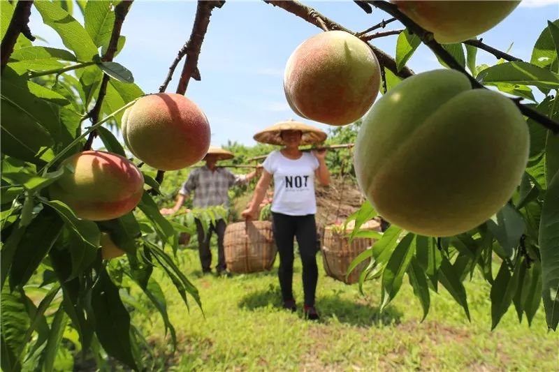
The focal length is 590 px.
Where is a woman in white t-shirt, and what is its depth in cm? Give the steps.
Pixel: (293, 203)
Edges: (288, 121), (305, 316)
Span in the image = √((305 − 288)² + (316 − 121)²) = 196 px
Physical span ≈ 146.3 cm
Depth = focal length × physical span / span in the image = 590 × 146.3 / 196 = 440.4 cm
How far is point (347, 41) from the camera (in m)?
1.80
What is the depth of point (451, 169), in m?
1.58
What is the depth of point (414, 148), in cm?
159.6
